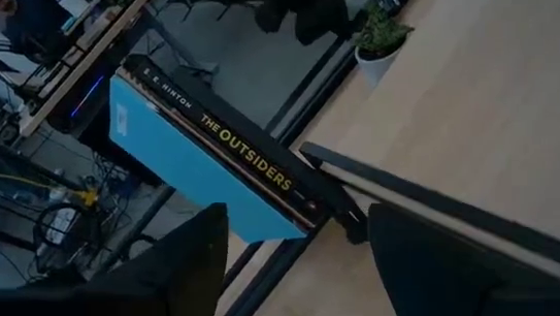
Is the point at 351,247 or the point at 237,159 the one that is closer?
the point at 237,159

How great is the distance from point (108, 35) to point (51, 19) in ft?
1.20

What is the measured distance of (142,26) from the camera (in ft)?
7.30

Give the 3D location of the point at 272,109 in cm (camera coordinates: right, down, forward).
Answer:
(-4.2, -26.7, 187.0)

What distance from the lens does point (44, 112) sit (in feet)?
6.17

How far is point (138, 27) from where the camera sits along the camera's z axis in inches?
86.55

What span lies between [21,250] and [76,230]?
2.230 feet

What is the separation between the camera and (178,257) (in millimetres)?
67

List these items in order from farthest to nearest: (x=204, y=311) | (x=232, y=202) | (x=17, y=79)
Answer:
1. (x=17, y=79)
2. (x=232, y=202)
3. (x=204, y=311)

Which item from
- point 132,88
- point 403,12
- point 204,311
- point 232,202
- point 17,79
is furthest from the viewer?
point 17,79

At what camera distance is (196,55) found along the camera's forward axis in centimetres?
289.9

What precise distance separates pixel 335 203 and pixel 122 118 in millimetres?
216

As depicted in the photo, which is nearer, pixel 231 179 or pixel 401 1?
pixel 231 179

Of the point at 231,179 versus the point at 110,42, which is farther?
the point at 110,42

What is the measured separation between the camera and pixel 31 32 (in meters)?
1.91

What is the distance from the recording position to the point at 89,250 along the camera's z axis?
2039 millimetres

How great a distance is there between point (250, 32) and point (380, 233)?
268.9 centimetres

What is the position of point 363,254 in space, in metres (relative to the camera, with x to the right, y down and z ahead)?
(0.097, 0.113, 0.394)

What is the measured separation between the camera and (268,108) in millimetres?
1900

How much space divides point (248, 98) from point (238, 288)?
1.71 meters

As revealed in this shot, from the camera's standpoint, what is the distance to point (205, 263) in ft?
0.26

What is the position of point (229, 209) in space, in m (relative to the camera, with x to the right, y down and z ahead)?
(-0.055, 0.056, 0.361)

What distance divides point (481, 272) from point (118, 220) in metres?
2.33
